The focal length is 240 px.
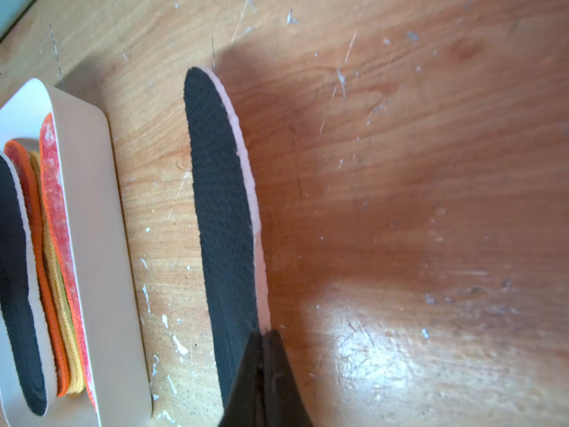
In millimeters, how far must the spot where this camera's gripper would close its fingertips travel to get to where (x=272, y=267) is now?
48

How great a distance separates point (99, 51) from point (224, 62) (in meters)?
0.13

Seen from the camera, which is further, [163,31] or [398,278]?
[163,31]

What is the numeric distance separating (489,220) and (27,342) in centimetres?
37.5

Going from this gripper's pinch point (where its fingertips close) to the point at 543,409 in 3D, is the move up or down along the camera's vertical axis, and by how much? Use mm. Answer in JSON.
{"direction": "down", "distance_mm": 20}

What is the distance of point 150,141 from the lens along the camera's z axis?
0.17 meters

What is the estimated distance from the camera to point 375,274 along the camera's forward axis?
119 millimetres

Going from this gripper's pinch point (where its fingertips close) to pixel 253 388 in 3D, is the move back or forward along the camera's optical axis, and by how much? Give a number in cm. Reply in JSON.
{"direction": "back", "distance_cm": 3.0}

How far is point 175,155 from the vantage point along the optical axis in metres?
0.16

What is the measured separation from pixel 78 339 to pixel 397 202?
265 mm

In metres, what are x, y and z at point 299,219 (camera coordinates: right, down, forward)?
(0.007, 0.002, 0.131)

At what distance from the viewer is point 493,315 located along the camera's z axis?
104 mm

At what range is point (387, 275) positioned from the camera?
117mm

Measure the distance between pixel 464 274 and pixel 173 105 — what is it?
0.19 m

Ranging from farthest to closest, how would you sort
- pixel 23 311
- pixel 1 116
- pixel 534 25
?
pixel 23 311 → pixel 1 116 → pixel 534 25

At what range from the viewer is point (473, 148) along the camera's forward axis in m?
0.10

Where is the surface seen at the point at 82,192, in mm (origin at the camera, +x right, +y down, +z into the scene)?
(-145, -14, 158)

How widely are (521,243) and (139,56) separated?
0.793ft

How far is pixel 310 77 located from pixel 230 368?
153 mm

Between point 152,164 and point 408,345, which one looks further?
point 152,164

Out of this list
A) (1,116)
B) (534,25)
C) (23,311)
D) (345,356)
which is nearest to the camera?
(534,25)

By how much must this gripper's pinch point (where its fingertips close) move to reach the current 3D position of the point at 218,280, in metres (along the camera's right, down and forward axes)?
(-0.030, -0.013, 0.037)

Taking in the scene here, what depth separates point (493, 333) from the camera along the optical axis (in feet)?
0.34

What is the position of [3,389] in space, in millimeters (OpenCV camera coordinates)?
(-285, 166, 221)

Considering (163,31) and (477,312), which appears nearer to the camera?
(477,312)

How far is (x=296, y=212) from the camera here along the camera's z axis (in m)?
0.13

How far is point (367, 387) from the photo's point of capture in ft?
0.41
